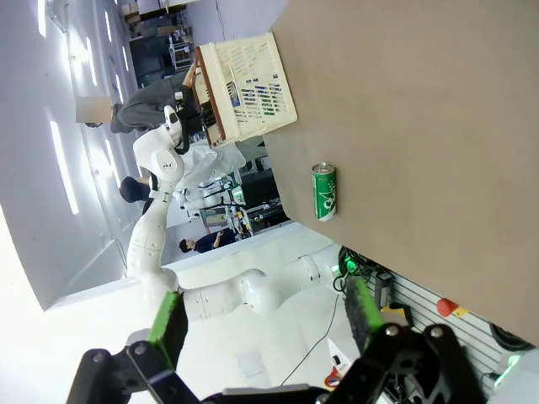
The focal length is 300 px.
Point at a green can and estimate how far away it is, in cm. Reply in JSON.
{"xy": [324, 176], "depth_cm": 64.7}
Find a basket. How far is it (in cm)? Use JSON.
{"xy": [240, 86], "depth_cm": 70.8}
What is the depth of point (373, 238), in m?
0.596
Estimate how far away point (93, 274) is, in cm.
294.8
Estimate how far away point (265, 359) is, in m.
1.284
